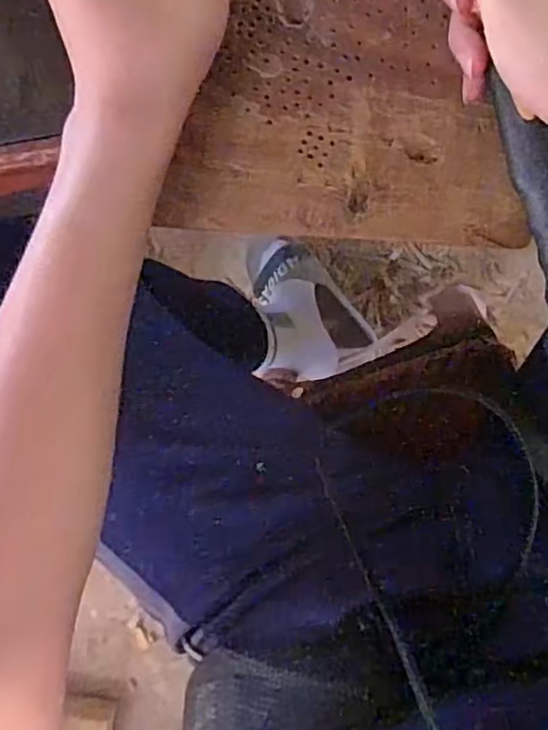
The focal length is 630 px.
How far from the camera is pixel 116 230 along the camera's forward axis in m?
0.29

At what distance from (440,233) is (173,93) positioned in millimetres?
140

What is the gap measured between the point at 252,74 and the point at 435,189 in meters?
0.11

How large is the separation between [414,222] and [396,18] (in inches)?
3.96

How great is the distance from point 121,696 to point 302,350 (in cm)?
63.3

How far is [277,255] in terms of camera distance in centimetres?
96.0

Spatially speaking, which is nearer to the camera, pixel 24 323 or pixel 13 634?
pixel 24 323

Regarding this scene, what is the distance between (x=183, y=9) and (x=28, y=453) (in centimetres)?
20.6

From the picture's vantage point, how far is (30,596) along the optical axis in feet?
1.08

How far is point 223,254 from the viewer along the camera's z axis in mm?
1016

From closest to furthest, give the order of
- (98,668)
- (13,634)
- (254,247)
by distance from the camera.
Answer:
(13,634), (254,247), (98,668)

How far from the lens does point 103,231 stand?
28.3cm

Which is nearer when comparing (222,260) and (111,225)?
(111,225)

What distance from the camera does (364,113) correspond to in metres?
0.29

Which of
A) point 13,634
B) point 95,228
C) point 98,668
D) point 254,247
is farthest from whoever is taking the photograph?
point 98,668

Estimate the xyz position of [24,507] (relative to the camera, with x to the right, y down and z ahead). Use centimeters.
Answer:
(-10.9, 5.8, 32.1)

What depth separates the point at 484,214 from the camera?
0.944 ft

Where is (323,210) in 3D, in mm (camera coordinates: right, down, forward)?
(25, -78, 301)

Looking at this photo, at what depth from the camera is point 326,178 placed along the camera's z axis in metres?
0.30

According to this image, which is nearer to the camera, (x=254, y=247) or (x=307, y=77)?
(x=307, y=77)

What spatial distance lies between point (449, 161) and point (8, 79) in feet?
0.76

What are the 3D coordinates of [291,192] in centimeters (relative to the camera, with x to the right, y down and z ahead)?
(0.9, -8.7, 30.1)

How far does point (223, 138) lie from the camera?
298mm
